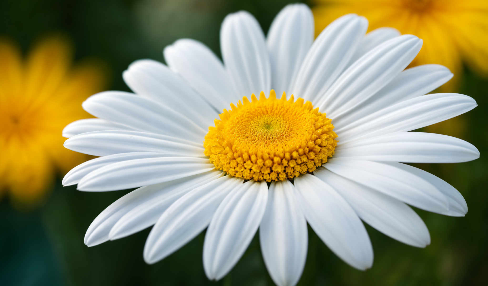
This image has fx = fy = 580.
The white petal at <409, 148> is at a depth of 6.7 centimetres.
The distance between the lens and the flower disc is 7.9 centimetres.
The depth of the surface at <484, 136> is 9.7 centimetres.
